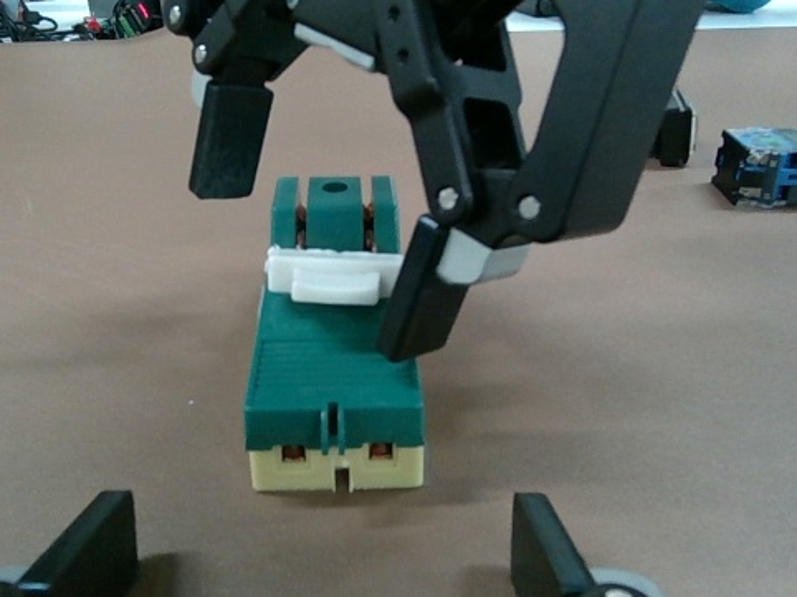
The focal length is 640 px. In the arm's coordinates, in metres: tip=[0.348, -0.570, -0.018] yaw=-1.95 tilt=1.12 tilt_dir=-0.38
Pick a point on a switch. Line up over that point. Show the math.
Switch: at (336, 384)
Going straight down, the gripper lands at: (325, 532)
Offset right in the image ~ 0.004 m
Offset up in the image ~ 0.014 m
Image right, in the arm's axes = (cos(yaw), sin(yaw)) = (cos(-1.95), sin(-1.95)) = (-0.370, -0.929)
Image up, in the arm's axes = (-sin(yaw), cos(yaw)) = (0.929, -0.370)
Move = offset right * image right + offset up * image up = 0.004 * (-0.370, -0.929) + 0.014 * (0.929, -0.370) = (0.012, -0.009) m
New position = tip + move = (0.348, -0.570) + (0.012, -0.009) = (0.360, -0.579) m
Distance to move = sqrt(0.012**2 + (-0.009)**2) = 0.015 m
Lined up already (within 0.02 m)? 0.015 < 0.02, so yes
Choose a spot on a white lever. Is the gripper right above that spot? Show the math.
White lever: at (329, 277)
Going straight down, the gripper lands at: (325, 532)
Offset right in the image ~ 0.001 m
Offset up in the image ~ 0.040 m
Image right, in the arm's axes = (cos(yaw), sin(yaw)) = (cos(-1.95), sin(-1.95)) = (-0.370, -0.929)
Image up, in the arm's axes = (-sin(yaw), cos(yaw)) = (0.929, -0.370)
Move = offset right * image right + offset up * image up = 0.001 * (-0.370, -0.929) + 0.040 * (0.929, -0.370) = (0.037, -0.016) m
New position = tip + move = (0.348, -0.570) + (0.037, -0.016) = (0.385, -0.586) m
Distance to move = sqrt(0.037**2 + (-0.016)**2) = 0.040 m
Lined up (within 0.02 m)? 0.040 >= 0.02, so no
